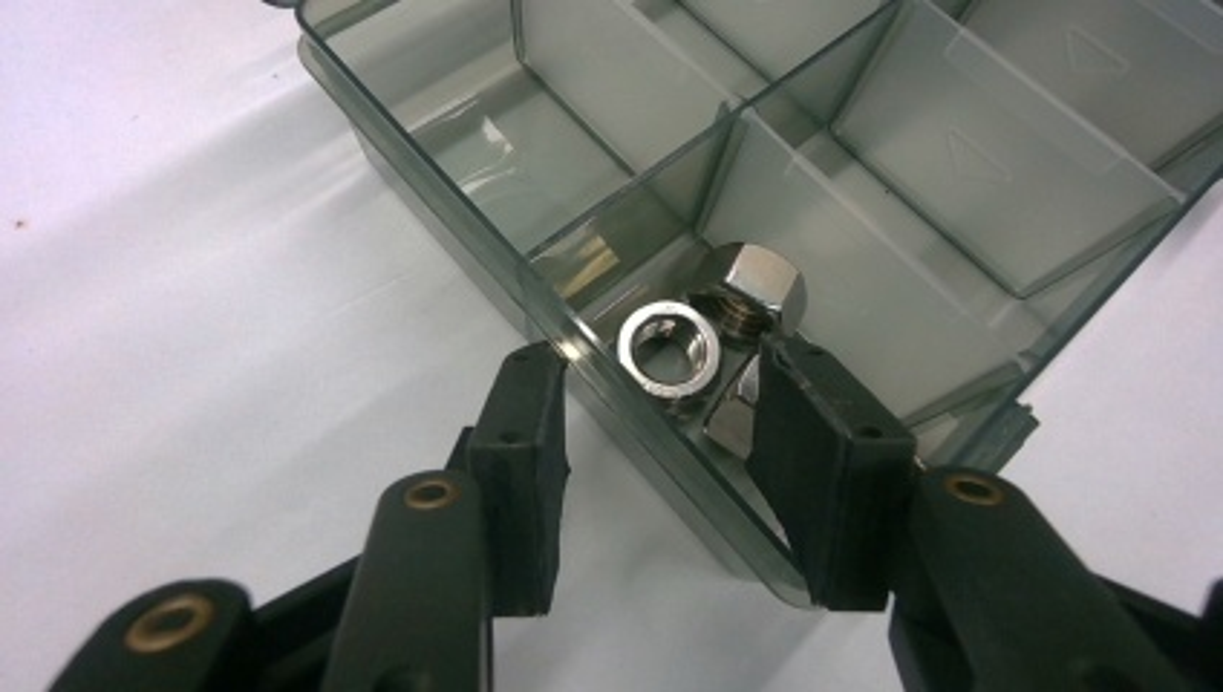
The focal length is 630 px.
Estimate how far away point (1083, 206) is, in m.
0.121
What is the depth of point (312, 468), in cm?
12.1
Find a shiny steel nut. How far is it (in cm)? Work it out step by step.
Location: (748, 286)
Endpoints: (727, 337), (770, 251)
Size in pixels = √((770 − 727)² + (337 − 251)²) = 96 px
True size ≈ 1.7 cm
Depth = focal length × true size / size in pixels = 630 × 1.7 / 96 = 11.2 cm
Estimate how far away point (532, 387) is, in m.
0.081
